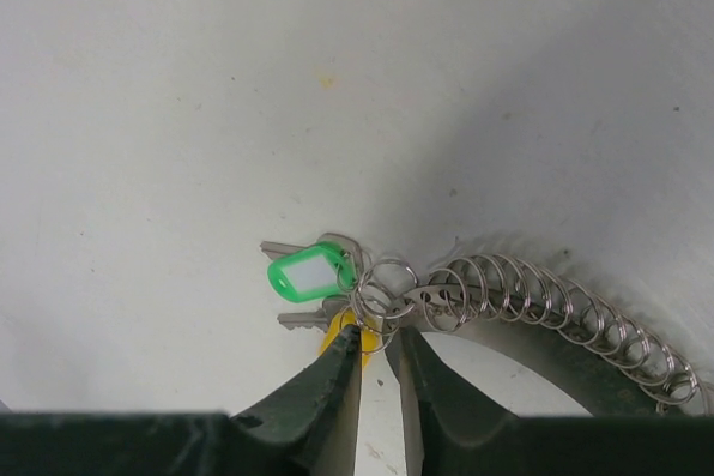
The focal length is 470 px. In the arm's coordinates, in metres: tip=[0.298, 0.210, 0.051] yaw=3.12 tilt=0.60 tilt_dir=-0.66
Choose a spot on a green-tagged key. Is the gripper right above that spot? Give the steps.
Green-tagged key: pixel (318, 272)
Spot straight below the gripper: (423, 291)
Error right in the picture ≈ -0.049 m
Error up in the picture ≈ -0.005 m, ignoring height (the point only appears above the landing spot because of the viewpoint)
Picture right, in the arm's axes = (cos(yaw), sin(yaw)) = (cos(3.12), sin(3.12)) = (-1.000, 0.022)
Picture up, in the arm's axes = (-sin(yaw), cos(yaw)) = (-0.022, -1.000)
Move = error right × picture right + error up × picture up = -0.049 × (-1.000, 0.022) + (-0.005) × (-0.022, -1.000) = (0.049, 0.004) m
New position = tip + move = (0.298, 0.210) + (0.049, 0.004) = (0.347, 0.214) m
Distance to move = √(0.049² + 0.004²) = 0.049 m
Lined up (within 0.02 m)? 0.049 ≥ 0.02, so no
